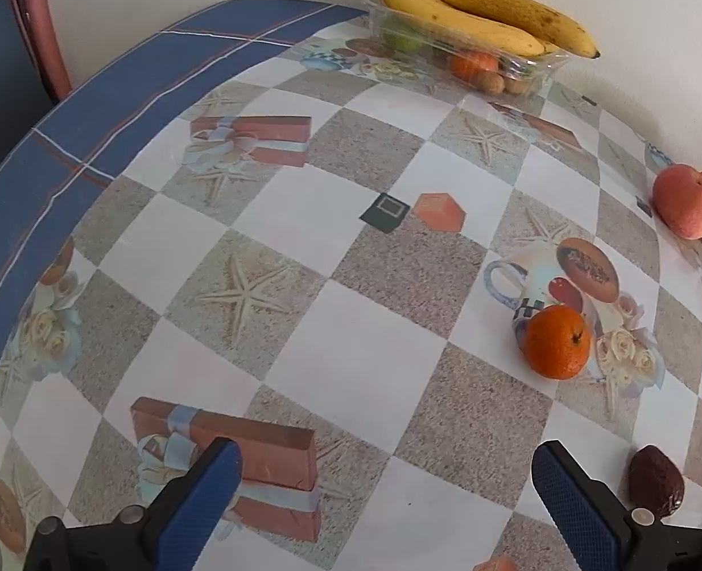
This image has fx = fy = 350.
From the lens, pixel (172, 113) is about 24.2cm away.
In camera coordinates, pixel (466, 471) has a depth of 13.5cm.
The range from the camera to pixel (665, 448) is 13.6cm.
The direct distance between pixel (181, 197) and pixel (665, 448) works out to 35.0cm.
